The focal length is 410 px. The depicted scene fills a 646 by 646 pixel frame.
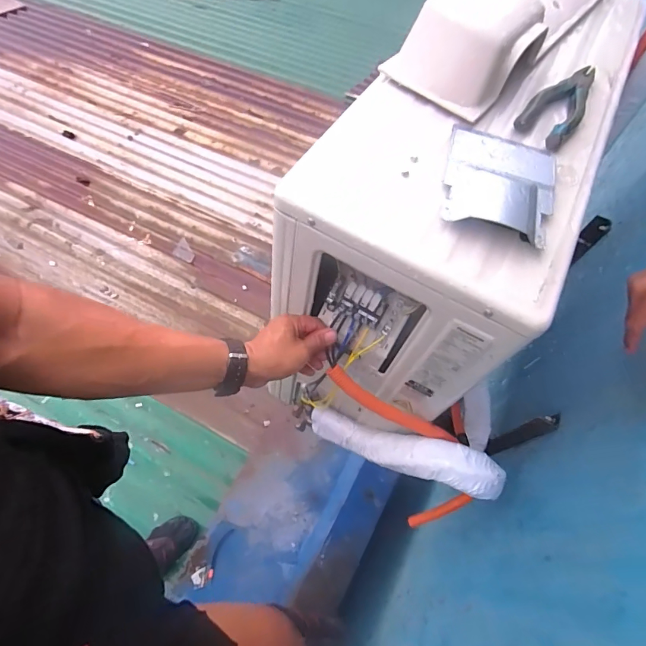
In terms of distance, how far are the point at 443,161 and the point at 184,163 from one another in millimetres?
2065

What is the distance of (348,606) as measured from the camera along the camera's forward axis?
1.203 meters

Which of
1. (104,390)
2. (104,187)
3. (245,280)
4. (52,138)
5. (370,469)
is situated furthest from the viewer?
(52,138)

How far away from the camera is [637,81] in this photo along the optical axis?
79.0 centimetres

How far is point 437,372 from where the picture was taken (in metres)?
0.502

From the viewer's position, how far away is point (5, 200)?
1.959 m

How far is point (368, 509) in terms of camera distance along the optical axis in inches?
45.92

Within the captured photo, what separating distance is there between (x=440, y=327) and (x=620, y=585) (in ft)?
1.081

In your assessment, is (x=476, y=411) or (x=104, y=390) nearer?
(x=104, y=390)

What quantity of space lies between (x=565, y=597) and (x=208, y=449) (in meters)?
1.143

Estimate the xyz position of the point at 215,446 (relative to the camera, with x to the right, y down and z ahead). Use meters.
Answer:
(-0.367, 0.424, 1.415)

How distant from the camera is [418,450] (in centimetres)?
62.9

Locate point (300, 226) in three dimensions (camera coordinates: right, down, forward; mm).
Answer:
(-23, -100, 427)

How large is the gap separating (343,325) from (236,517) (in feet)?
3.309

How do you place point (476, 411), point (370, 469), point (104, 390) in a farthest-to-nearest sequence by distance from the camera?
point (370, 469) → point (476, 411) → point (104, 390)

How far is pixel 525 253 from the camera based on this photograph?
40.1cm

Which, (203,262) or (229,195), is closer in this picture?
(203,262)

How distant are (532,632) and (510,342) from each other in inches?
15.33

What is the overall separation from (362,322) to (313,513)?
0.961 meters

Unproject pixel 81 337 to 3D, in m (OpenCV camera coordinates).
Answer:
(-0.219, 0.013, 0.374)

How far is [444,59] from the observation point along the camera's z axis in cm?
48.3

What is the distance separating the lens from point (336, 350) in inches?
22.74

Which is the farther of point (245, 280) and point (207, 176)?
point (207, 176)
